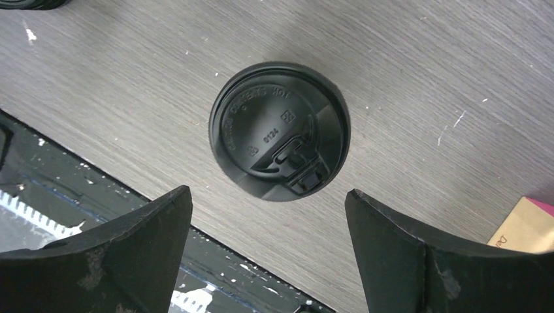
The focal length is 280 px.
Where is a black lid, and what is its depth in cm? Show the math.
Position in the image: (279, 120)
Edge pixels: (209, 131), (349, 131)
Span in pixels = 349 - 209 = 140 px
Actual span ≈ 8.6 cm
Depth = focal length * actual span / span in pixels = 280 * 8.6 / 140 = 17.2 cm
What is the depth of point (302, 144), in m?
0.166
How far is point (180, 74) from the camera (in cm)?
28.1
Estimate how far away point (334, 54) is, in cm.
25.6
